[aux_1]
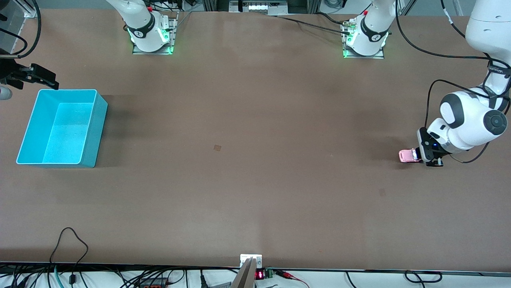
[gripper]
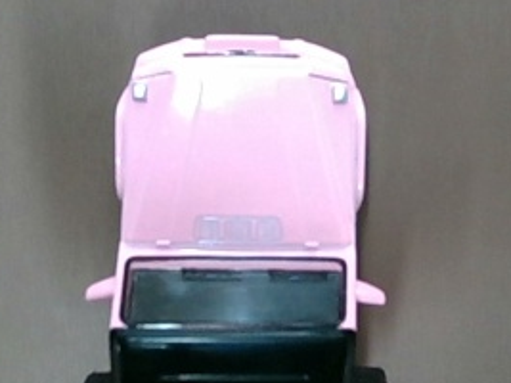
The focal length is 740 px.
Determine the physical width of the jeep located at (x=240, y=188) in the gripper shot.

4.9 cm

